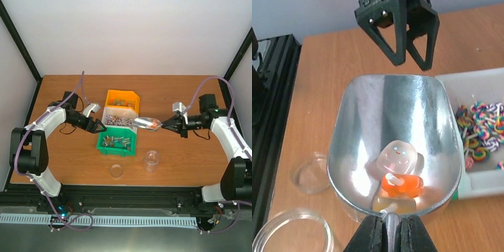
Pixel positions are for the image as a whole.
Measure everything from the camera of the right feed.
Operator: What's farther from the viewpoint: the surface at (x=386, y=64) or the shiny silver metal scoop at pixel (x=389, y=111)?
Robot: the surface at (x=386, y=64)
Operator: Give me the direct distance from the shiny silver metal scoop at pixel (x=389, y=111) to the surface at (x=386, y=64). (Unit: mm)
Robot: 471 mm
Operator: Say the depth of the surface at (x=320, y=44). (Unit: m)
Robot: 0.718 m
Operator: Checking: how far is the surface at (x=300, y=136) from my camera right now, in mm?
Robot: 470 mm
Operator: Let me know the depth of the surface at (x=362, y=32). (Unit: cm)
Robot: 73.3 cm
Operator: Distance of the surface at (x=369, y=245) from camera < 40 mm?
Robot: nope
